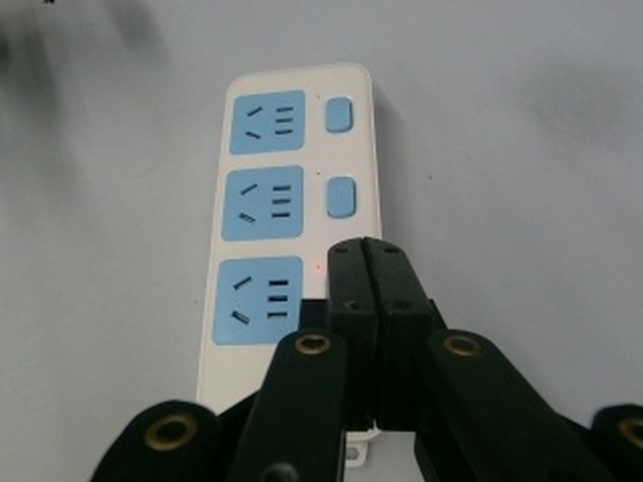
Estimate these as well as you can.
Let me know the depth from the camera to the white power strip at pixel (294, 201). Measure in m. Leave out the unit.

0.181

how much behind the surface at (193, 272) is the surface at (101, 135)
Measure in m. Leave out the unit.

0.042

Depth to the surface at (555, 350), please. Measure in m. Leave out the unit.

0.173

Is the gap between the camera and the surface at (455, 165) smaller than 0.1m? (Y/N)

N

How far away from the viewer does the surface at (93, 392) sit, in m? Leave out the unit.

0.191

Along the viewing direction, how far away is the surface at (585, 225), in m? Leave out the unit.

0.191

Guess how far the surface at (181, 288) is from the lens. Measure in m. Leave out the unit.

0.205

